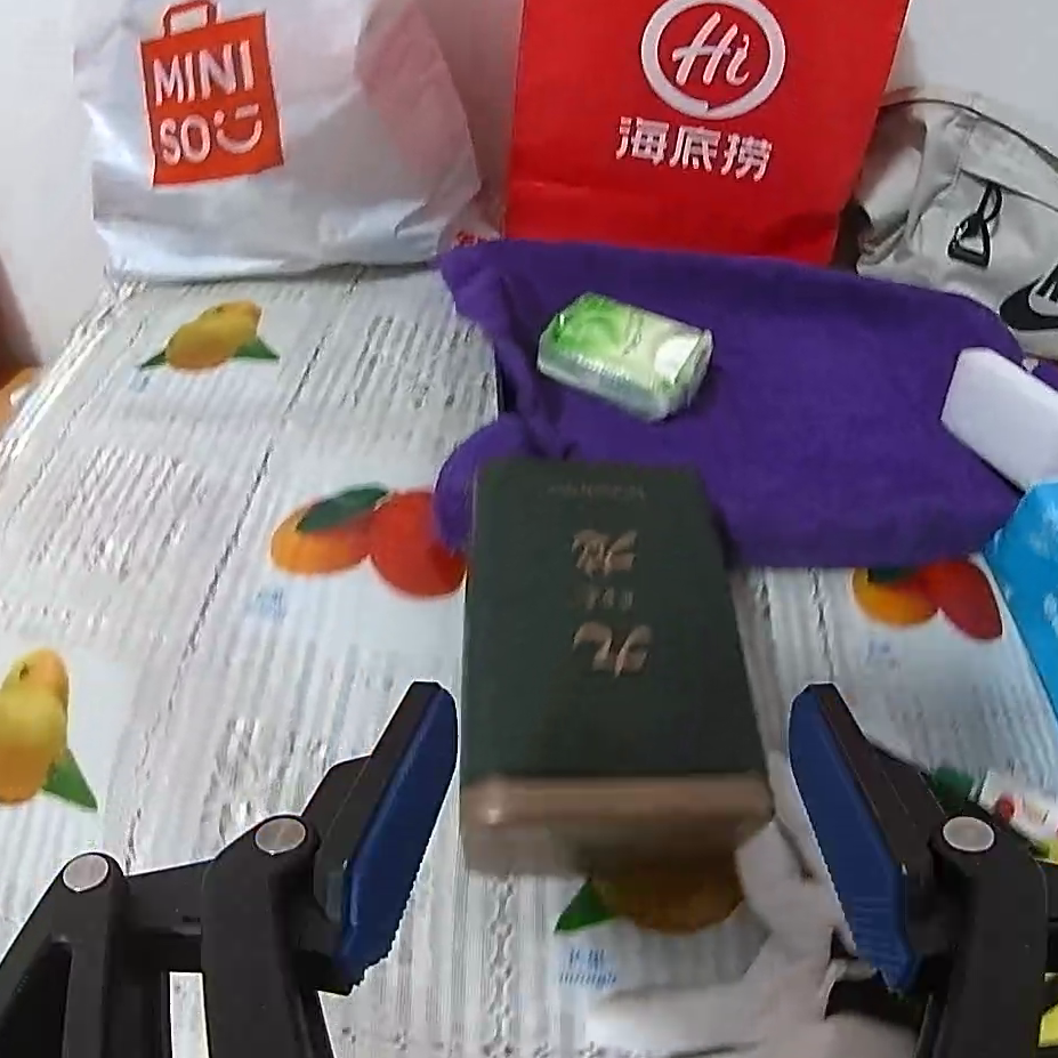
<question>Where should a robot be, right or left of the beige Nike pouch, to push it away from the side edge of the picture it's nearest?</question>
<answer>right</answer>
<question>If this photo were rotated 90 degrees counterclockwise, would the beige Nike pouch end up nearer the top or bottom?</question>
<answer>top</answer>
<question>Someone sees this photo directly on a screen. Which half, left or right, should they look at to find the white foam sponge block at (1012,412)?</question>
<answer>right</answer>
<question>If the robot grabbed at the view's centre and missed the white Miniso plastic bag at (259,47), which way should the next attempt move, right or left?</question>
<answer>left</answer>
